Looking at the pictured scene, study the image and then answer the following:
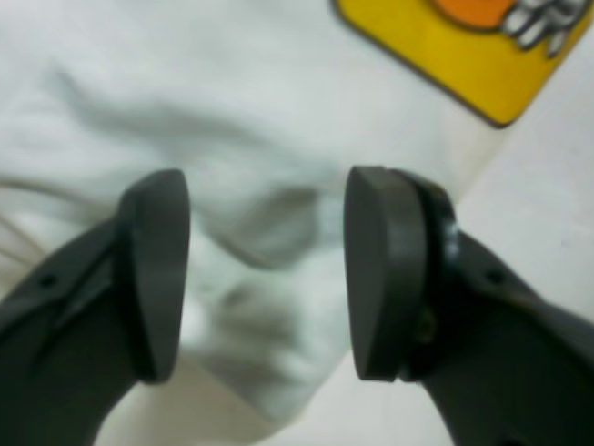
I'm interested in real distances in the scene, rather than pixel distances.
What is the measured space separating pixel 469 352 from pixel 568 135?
0.128 m

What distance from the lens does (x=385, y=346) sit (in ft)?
0.294

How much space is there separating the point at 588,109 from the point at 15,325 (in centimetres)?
18.8

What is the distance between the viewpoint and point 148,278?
90 millimetres

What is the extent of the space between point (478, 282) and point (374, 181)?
1.10 inches

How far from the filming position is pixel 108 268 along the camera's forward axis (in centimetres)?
8.6

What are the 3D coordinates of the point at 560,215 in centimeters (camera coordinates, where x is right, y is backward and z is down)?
(9.3, -17.8, -0.3)

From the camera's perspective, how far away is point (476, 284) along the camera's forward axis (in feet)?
0.266

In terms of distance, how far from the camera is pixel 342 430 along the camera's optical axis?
17.8 cm

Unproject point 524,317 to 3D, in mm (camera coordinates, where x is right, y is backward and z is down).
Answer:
(32, -71, 13)

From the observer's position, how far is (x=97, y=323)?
0.269 ft

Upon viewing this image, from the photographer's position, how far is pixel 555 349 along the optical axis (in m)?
0.065

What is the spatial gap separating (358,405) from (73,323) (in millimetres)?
126

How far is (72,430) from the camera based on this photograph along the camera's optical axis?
0.079 m

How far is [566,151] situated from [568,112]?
0.046ft

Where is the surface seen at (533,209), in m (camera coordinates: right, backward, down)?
(0.084, -0.179, -0.005)

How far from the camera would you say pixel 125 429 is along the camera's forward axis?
0.603 ft
